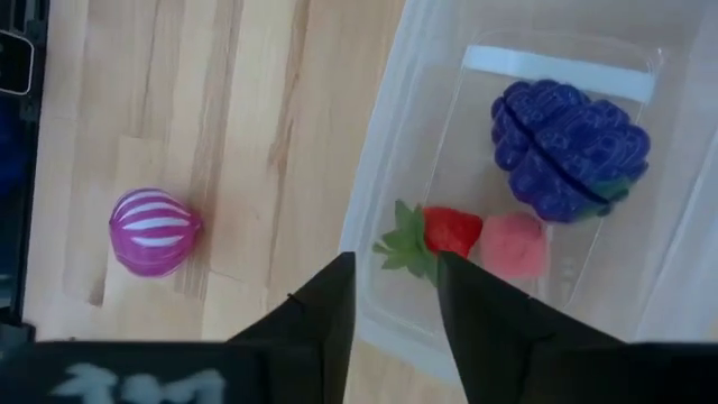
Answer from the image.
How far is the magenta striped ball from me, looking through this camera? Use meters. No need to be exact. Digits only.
0.20
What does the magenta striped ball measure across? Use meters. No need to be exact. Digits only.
0.05
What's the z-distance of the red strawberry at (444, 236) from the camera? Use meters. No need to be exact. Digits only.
0.16
